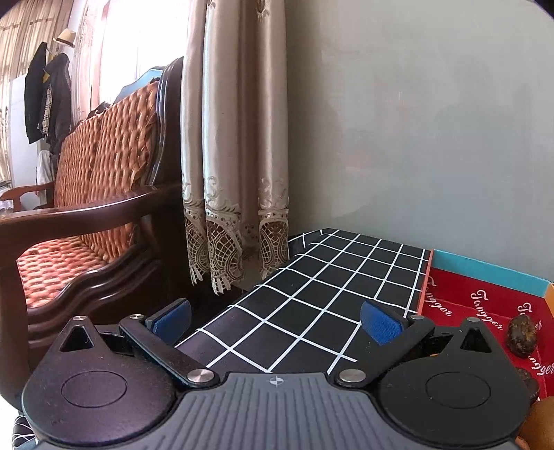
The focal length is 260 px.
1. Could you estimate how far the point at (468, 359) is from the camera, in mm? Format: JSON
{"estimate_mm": 56}
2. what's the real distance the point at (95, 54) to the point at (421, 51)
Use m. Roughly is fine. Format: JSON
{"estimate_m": 1.80}
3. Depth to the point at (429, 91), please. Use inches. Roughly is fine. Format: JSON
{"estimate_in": 13}
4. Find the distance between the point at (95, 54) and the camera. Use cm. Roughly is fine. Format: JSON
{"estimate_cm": 101}
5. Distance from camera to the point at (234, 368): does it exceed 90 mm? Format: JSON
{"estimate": true}
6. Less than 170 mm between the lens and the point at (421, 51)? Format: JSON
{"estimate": false}
